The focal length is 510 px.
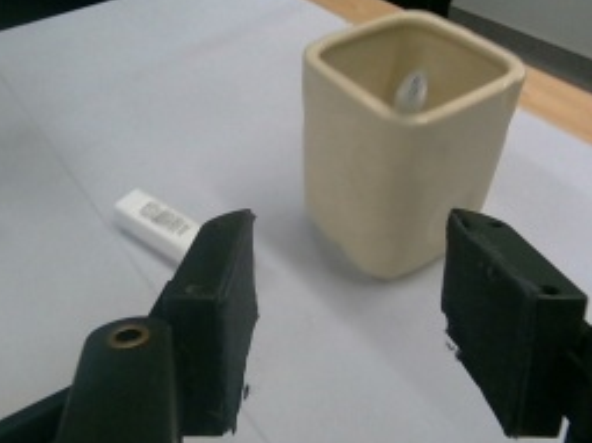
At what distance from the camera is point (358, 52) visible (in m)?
0.25

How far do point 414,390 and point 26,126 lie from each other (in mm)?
332

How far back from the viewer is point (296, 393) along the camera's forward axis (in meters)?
0.23

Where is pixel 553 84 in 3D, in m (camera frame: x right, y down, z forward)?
(0.231, -0.123, 0.446)

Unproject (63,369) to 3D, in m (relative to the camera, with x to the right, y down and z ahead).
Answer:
(-0.110, 0.071, 0.241)

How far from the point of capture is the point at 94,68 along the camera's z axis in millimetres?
438

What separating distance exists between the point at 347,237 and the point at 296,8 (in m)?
0.34

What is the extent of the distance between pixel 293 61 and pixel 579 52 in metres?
1.49

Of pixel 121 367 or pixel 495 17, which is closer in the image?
pixel 121 367

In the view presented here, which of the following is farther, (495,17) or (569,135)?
(495,17)

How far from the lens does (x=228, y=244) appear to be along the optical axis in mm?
88

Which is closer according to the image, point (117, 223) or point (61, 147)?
point (117, 223)

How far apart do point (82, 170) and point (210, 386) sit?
0.30 m

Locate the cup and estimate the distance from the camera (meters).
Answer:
[407,135], 0.197 meters

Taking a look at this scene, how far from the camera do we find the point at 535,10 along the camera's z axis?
1605mm

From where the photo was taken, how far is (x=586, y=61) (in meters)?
1.55

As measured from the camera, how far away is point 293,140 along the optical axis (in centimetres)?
36.1

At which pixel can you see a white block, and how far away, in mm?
[154, 221], 280 mm

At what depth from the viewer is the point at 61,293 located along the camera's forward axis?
273 millimetres
